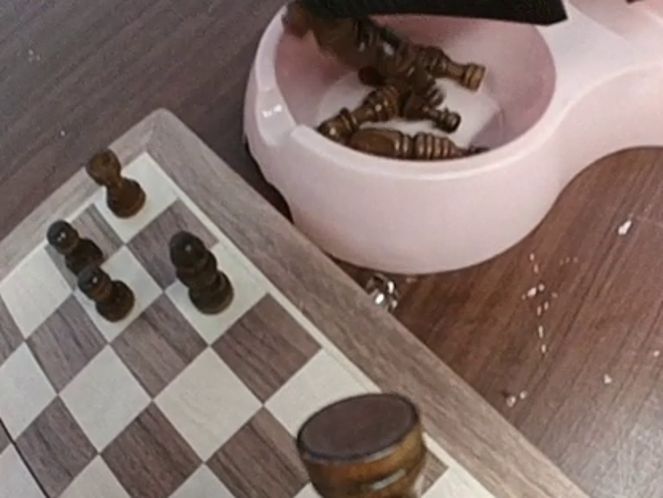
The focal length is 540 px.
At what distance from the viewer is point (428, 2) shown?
5.84 inches

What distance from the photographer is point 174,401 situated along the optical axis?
0.184m

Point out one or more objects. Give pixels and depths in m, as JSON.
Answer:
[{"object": "board", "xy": [189, 444], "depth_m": 0.176}, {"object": "pink bowl", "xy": [651, 93], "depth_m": 0.218}]

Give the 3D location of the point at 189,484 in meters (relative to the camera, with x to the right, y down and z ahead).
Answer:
(-0.051, 0.080, 0.170)

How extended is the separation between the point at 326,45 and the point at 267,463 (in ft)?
0.560

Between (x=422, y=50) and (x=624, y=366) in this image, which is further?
(x=422, y=50)

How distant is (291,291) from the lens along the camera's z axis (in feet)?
0.655

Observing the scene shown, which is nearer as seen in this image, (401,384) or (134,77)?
(401,384)

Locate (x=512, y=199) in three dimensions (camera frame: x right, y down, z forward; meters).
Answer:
(0.071, -0.021, 0.204)

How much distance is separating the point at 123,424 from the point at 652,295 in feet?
0.754

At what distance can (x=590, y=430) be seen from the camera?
0.615 feet

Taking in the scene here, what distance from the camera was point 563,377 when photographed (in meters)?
0.199

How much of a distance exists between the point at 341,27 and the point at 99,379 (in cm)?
17.1

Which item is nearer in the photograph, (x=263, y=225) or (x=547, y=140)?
(x=547, y=140)

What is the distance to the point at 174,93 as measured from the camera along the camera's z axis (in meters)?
0.287

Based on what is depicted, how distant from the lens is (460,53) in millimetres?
262

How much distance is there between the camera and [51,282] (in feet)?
0.692

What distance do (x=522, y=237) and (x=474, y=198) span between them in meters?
0.048
